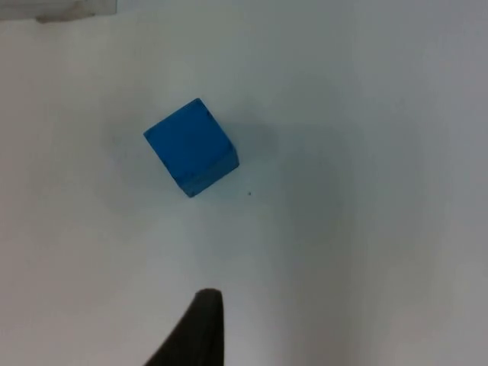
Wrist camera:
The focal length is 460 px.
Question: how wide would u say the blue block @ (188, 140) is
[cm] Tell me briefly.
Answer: roughly 4.7 cm

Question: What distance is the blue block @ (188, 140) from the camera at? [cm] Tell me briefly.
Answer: Estimated at 33.3 cm.

